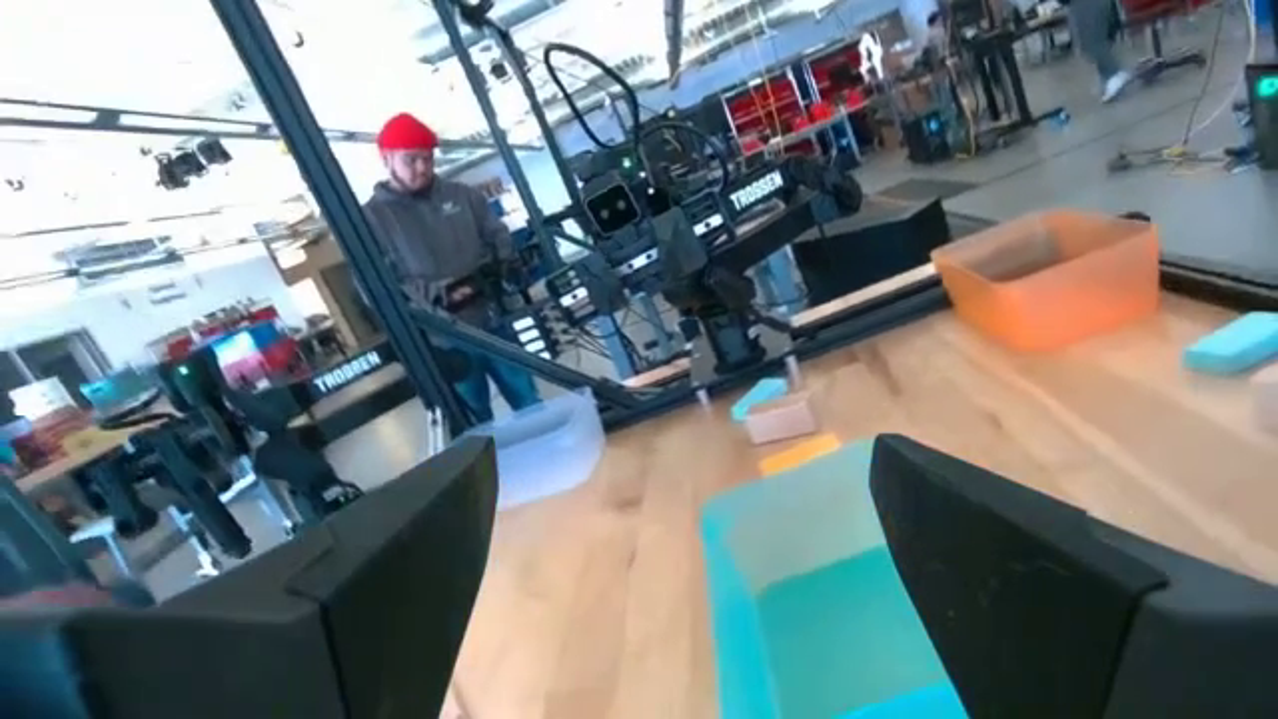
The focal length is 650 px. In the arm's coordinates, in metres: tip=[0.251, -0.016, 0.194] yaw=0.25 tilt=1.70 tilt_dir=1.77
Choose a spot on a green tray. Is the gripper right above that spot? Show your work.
Green tray: at (839, 600)
Going straight down, the gripper lands: below the image
Error right in the image ≈ 0.029 m
Error up in the image ≈ 0.232 m
Image right, in the arm's axes = (cos(yaw), sin(yaw)) = (cos(0.25), sin(0.25)) = (0.969, 0.247)
Image up, in the arm's axes = (-sin(yaw), cos(yaw)) = (-0.247, 0.969)
Move = error right · image right + error up · image up = 0.029 · (0.969, 0.247) + 0.232 · (-0.247, 0.969) = (-0.029, 0.232) m
Target = tip + move = (0.251, -0.016) + (-0.029, 0.232) = (0.222, 0.216) m
Length of the move = √((-0.029)² + 0.232²) = 0.234 m
Lined up (within 0.02 m)? 0.234 ≥ 0.02, so no
